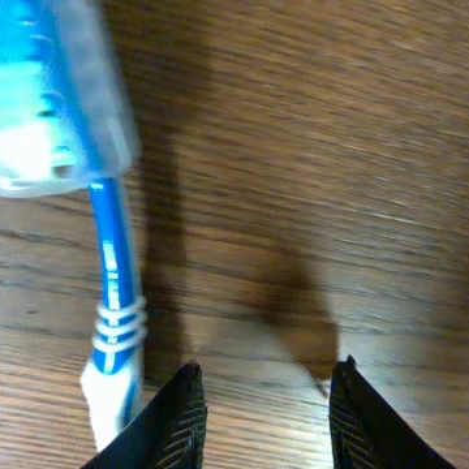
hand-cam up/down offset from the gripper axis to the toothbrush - up: 6.9 cm
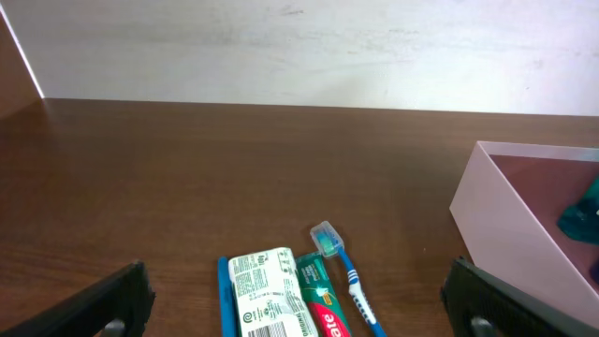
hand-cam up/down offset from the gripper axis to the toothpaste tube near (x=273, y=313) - down: 11.8 cm
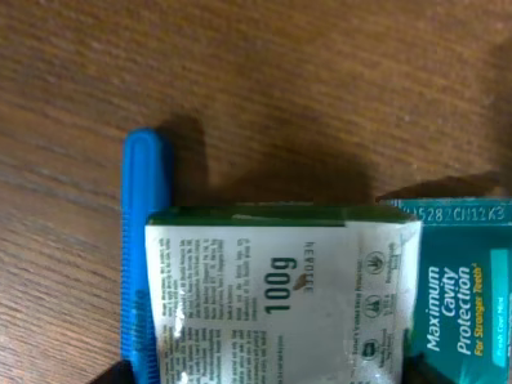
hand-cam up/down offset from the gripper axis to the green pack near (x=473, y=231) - up: 2.9 cm
